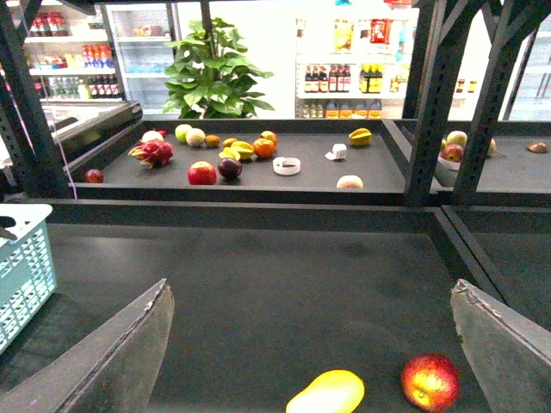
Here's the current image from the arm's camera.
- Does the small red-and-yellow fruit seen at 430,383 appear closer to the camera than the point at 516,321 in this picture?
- Nope.
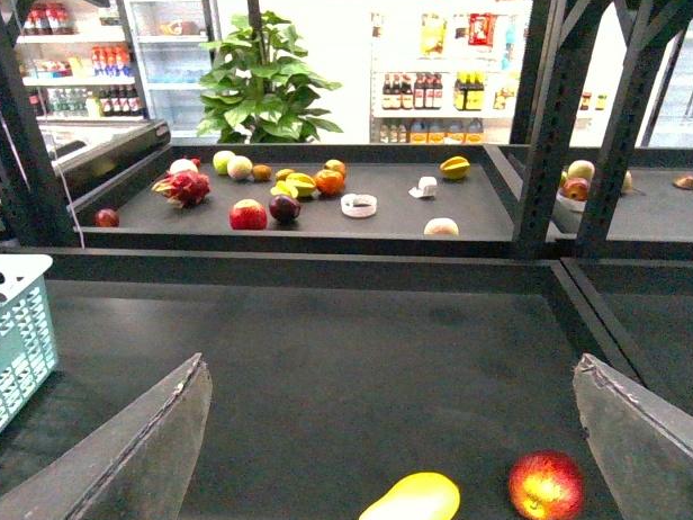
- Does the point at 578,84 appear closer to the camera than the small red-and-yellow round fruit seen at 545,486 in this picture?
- Nope.
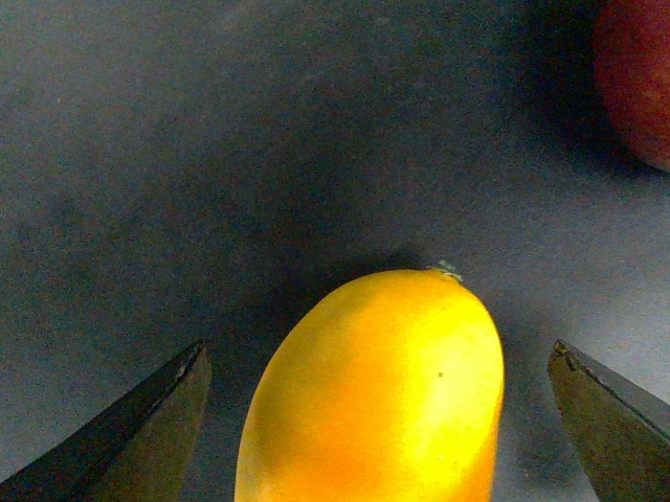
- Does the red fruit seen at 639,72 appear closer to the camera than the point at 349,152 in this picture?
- Yep.
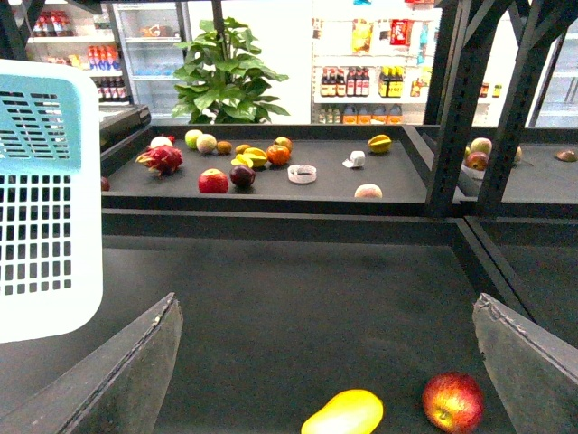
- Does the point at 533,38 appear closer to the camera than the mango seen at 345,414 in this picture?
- Nope.
